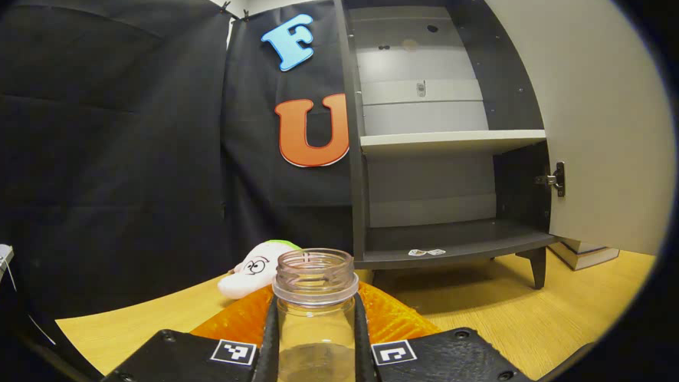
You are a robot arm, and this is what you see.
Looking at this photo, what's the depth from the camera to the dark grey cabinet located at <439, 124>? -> 23.3 in.
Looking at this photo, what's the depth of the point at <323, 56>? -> 34.5 in.
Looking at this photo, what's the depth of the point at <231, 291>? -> 17.3 in.
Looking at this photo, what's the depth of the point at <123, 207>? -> 23.2 in.
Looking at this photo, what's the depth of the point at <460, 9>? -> 18.4 in.
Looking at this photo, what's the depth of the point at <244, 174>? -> 36.0 in.
